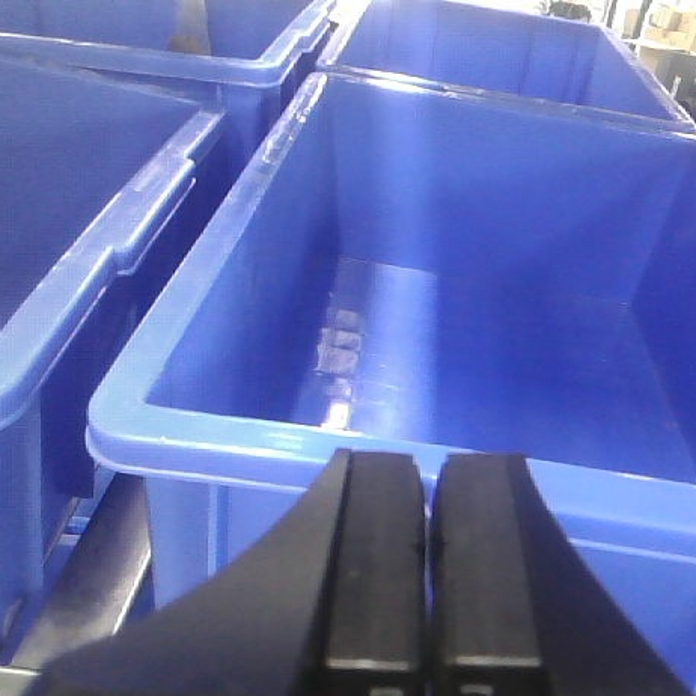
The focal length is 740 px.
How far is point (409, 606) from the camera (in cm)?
8.5
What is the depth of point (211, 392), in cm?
34.2
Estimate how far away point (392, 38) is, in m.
1.033
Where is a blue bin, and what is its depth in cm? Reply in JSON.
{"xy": [452, 45], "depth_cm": 103.4}
